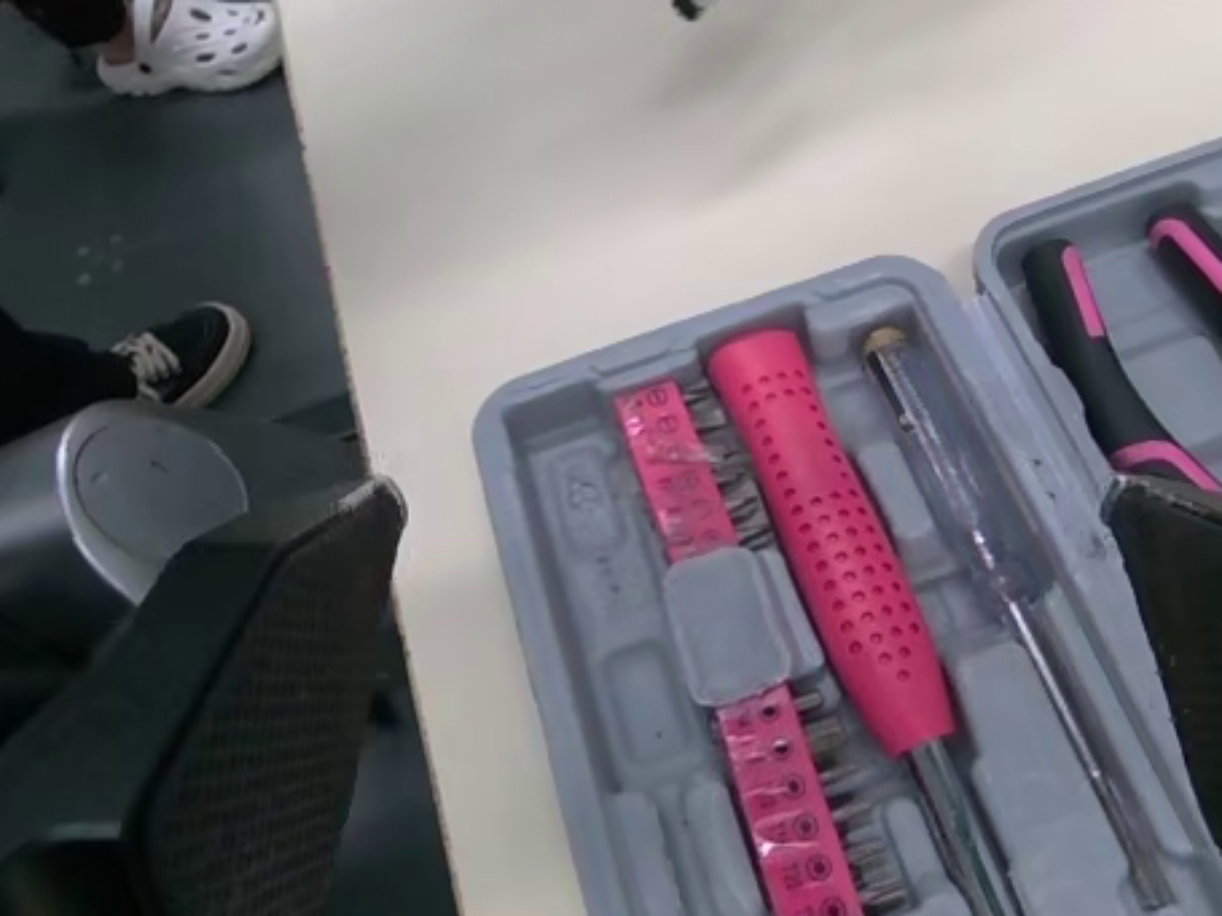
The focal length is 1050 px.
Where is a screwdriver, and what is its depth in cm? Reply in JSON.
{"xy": [833, 541], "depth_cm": 22.6}
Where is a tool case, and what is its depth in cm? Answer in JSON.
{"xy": [651, 643], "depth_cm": 23.6}
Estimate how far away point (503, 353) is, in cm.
28.3
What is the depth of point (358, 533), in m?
0.090
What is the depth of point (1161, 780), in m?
0.197
